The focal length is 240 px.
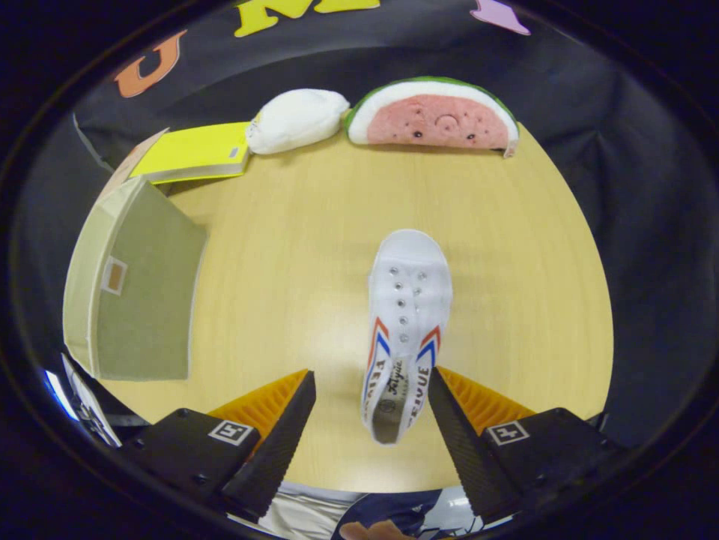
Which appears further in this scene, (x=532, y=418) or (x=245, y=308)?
(x=245, y=308)

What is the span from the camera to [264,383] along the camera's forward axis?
0.776ft

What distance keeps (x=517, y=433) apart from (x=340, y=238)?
293mm

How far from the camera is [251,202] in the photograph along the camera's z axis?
1.160ft

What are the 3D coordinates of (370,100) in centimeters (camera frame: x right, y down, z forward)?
(1.1, -30.6, 28.5)

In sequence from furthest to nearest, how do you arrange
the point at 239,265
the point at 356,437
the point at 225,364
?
1. the point at 239,265
2. the point at 225,364
3. the point at 356,437

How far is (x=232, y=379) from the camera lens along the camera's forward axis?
0.784 ft

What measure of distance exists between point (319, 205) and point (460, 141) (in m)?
0.261

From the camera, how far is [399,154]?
0.376 metres

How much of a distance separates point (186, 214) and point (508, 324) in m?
0.559

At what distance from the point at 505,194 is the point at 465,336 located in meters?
0.272

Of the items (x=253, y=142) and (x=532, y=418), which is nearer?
(x=532, y=418)

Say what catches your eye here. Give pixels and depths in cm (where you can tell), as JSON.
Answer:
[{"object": "white pouch", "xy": [296, 120], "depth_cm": 31.0}, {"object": "beige fabric storage box", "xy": [135, 292]}, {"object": "wooden table", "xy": [293, 247], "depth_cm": 30.9}, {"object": "white canvas shoe", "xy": [405, 315]}, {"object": "watermelon-slice cushion", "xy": [434, 114], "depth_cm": 27.7}, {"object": "yellow book", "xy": [195, 152], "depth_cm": 34.0}]

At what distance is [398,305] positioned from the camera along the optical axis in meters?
0.204

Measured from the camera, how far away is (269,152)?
1.168 ft

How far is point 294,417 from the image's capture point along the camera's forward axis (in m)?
0.096

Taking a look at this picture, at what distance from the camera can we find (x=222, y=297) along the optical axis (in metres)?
0.286

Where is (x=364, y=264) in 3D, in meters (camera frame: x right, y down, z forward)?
(0.006, -0.008, 0.291)
